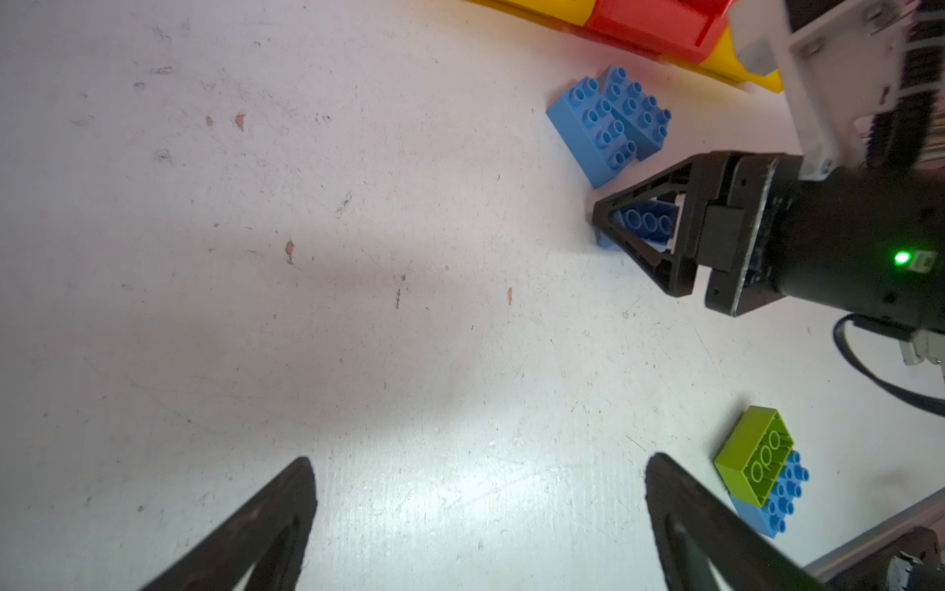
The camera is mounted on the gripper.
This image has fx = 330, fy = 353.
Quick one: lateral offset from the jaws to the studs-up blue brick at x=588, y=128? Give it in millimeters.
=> right 78
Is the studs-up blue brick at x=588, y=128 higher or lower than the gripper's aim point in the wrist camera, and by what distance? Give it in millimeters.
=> up 79
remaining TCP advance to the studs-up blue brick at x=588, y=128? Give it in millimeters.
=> 185
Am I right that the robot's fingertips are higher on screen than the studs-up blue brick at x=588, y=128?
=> no
